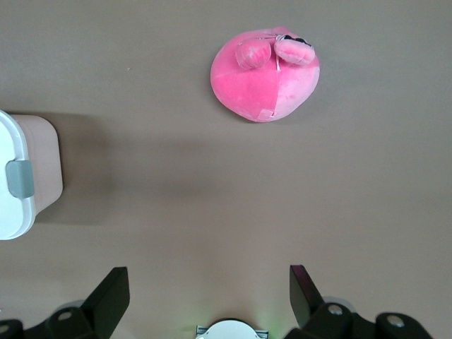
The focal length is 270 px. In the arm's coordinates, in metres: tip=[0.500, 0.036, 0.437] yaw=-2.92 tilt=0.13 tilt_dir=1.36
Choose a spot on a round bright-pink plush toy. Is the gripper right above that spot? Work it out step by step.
Round bright-pink plush toy: at (265, 70)
Spot straight below the gripper: (231, 151)
Error right in the image ≈ 0.059 m
Error up in the image ≈ 0.148 m
Image right, in the arm's axes = (cos(yaw), sin(yaw)) = (cos(-2.92), sin(-2.92)) = (-0.976, -0.220)
Image up, in the arm's axes = (-sin(yaw), cos(yaw)) = (0.220, -0.976)
Move = error right × image right + error up × image up = 0.059 × (-0.976, -0.220) + 0.148 × (0.220, -0.976) = (-0.025, -0.157) m
Target = tip + move = (0.500, 0.036) + (-0.025, -0.157) = (0.475, -0.121) m
Distance to move = √((-0.025)² + (-0.157)²) = 0.159 m
Lined up (within 0.02 m)? 0.159 ≥ 0.02, so no
